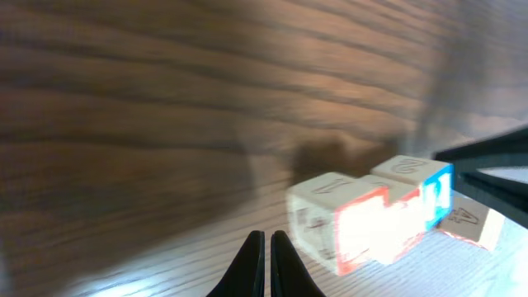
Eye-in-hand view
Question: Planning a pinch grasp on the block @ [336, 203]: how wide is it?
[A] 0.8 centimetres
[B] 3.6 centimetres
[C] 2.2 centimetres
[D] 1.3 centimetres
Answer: B

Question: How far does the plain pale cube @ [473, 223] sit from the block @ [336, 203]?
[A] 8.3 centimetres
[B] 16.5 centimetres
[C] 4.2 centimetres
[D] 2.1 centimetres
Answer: B

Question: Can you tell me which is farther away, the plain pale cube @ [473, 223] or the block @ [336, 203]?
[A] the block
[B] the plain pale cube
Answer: B

